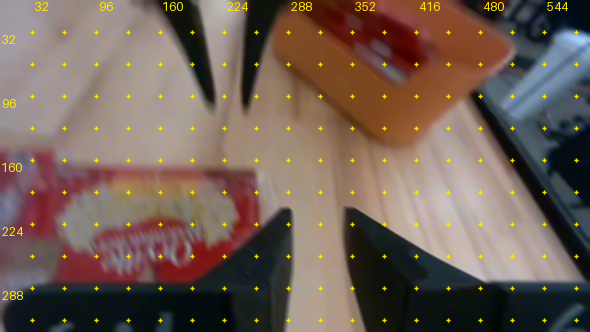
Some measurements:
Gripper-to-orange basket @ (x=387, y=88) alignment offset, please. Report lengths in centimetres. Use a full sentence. Before approaching the orange basket @ (x=387, y=88), the arm must first move 8.5cm to the right and 2.5cm up.
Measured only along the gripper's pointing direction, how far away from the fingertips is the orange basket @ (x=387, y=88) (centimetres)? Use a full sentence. The approach depth from the fingertips to the orange basket @ (x=387, y=88) is about 21.5cm.
